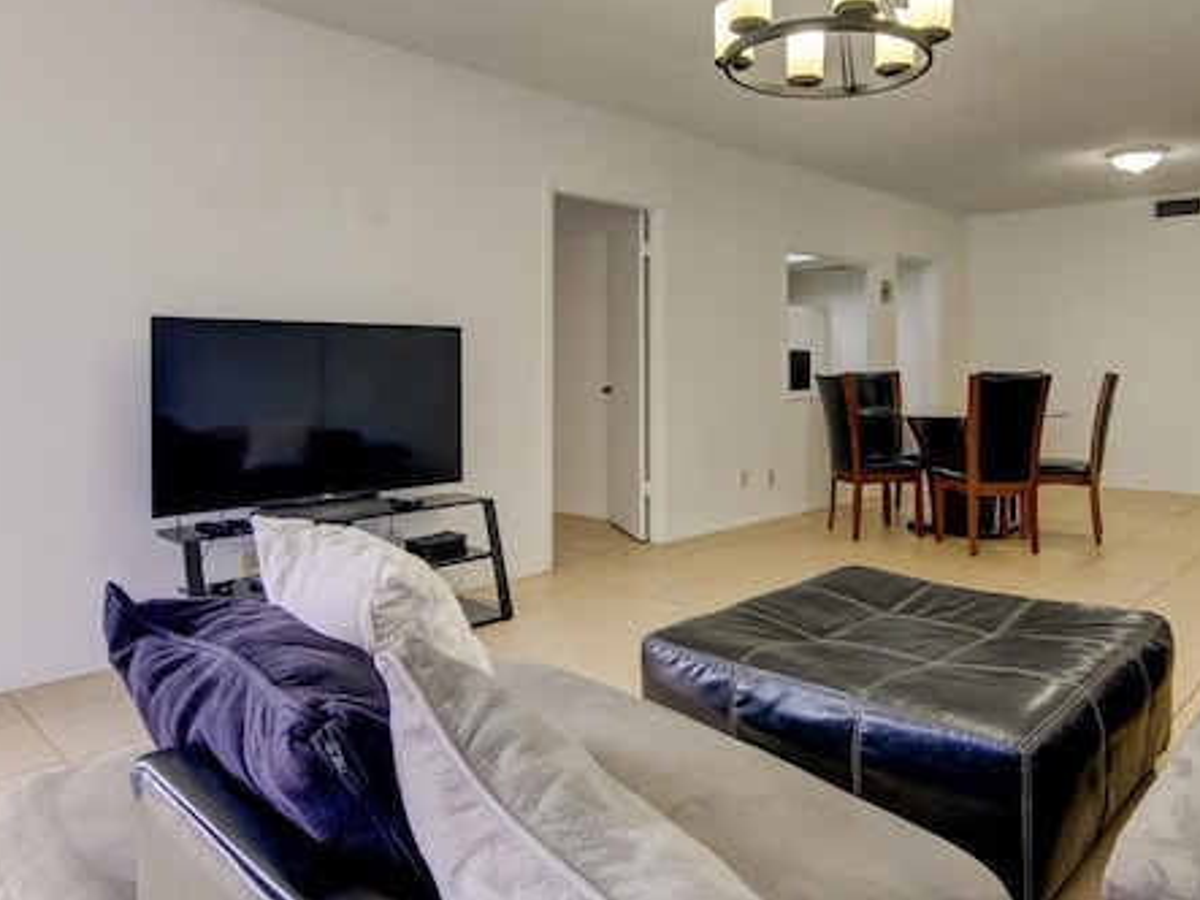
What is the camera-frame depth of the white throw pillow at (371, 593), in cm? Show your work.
Edges: (256, 551), (486, 649)
Real size across the view ≈ 31.7 cm
Apparent size = sqrt((486 - 256)^2 + (649 - 551)^2) = 250 px
Focal length ≈ 880 px
Depth = focal length * real size / apparent size = 880 * 31.7 / 250 = 111.6 cm
